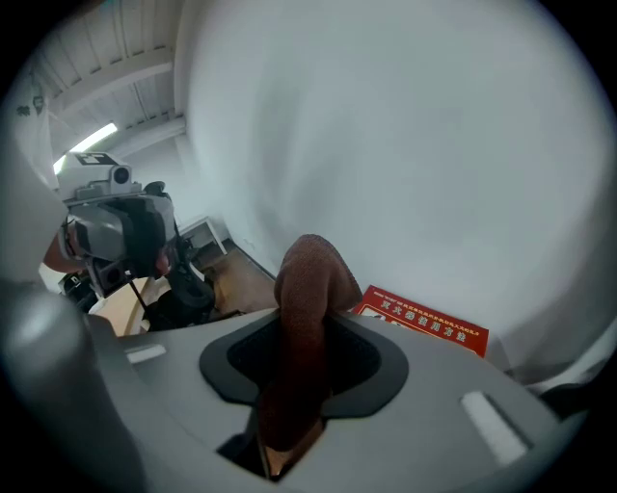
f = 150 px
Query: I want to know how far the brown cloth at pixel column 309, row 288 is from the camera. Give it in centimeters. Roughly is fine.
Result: about 10 cm
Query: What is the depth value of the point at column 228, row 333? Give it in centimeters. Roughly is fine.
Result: about 6 cm
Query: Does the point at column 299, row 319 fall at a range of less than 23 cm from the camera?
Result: yes
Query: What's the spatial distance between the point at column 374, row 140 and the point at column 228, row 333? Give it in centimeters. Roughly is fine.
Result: about 37 cm
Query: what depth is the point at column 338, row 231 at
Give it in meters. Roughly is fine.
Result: about 0.45 m
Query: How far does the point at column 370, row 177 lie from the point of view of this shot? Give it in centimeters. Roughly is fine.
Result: about 30 cm
